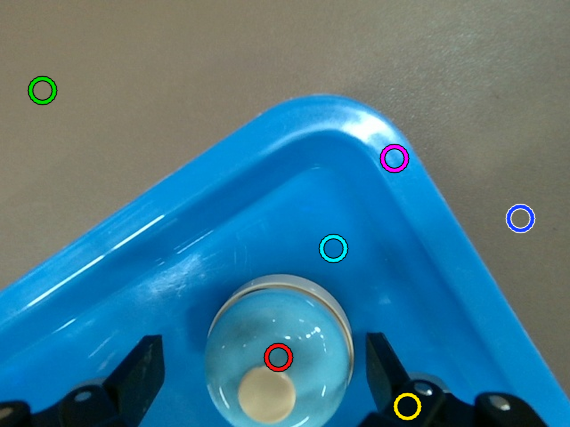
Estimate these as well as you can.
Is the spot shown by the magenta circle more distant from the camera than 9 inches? nope
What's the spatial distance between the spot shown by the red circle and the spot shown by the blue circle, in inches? ~4.7 inches
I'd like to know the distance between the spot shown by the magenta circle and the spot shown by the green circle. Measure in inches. ~6.7 inches
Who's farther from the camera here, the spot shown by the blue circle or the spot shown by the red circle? the spot shown by the blue circle
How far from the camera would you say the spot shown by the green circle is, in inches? ~6.6 inches
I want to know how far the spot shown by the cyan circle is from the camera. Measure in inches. ~6.1 inches
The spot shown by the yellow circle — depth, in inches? ~3.8 inches
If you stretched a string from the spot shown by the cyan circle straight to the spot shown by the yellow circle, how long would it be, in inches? ~2.8 inches
